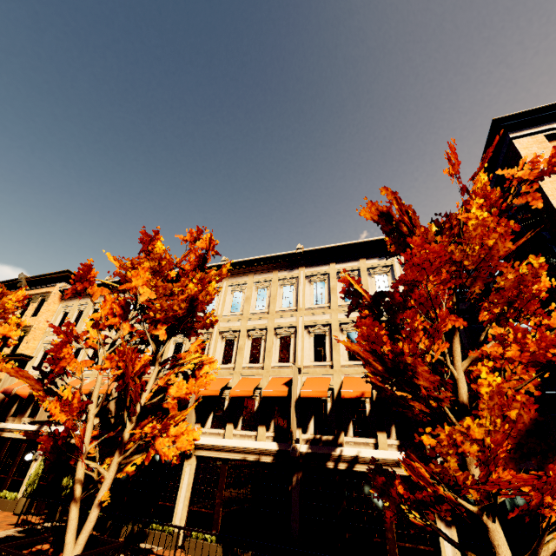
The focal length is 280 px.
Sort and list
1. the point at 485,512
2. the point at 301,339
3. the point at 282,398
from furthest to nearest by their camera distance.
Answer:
the point at 301,339 → the point at 282,398 → the point at 485,512

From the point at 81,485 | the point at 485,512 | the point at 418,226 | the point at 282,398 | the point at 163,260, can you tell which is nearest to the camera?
the point at 485,512

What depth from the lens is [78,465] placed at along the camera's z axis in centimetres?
796

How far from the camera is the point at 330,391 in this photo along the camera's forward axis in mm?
12125

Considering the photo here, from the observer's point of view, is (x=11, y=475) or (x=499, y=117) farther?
(x=11, y=475)

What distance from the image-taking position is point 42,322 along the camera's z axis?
21172 mm

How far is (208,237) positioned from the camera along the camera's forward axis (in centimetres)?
1075

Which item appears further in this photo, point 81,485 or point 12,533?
point 12,533

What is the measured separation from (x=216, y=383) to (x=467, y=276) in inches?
459

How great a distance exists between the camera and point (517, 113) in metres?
10.6

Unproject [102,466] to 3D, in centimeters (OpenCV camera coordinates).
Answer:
(-536, 576, 852)

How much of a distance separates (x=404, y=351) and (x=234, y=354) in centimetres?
1088

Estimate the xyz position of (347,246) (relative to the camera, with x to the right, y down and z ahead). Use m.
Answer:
(3.82, -1.73, 15.19)

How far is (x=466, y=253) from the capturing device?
612cm

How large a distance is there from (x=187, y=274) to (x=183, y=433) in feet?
17.7

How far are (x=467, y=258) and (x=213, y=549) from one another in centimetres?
1284

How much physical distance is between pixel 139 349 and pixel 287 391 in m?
6.67

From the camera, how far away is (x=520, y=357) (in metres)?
5.09

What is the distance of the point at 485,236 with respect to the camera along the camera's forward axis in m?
5.95

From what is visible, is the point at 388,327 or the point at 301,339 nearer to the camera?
the point at 388,327

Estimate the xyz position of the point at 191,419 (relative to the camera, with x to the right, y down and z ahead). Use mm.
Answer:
(-4042, 6602, 13000)

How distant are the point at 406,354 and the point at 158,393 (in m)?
13.0

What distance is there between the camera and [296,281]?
15.9 m
